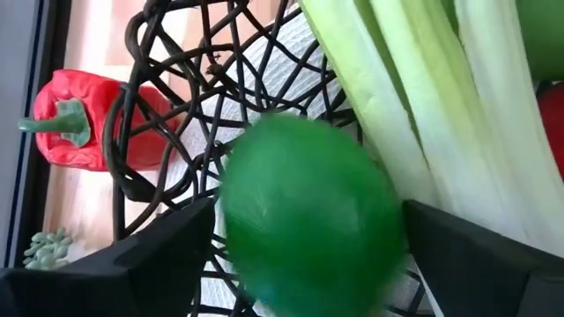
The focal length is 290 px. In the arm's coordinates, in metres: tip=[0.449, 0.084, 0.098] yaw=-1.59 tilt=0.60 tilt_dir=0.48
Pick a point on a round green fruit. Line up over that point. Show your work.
Round green fruit: pixel (307, 184)
Where the gripper would land: (310, 211)
Offset right in the picture ~ 0.004 m
Offset up in the picture ~ 0.008 m
Picture right, in the arm's axes = (cos(yaw), sin(yaw)) = (cos(-1.59), sin(-1.59)) = (-0.019, -1.000)
Picture up, in the arm's axes = (-sin(yaw), cos(yaw)) = (1.000, -0.019)
Move = offset right * picture right + offset up * picture up = 0.004 * (-0.019, -1.000) + 0.008 * (1.000, -0.019) = (0.008, -0.004) m
Target = tip + move = (0.449, 0.084) + (0.008, -0.004) = (0.457, 0.080) m
Distance to move = sqrt(0.008**2 + (-0.004)**2) = 0.009 m
Lined up to begin with (within 0.02 m)? 0.009 < 0.02, so yes
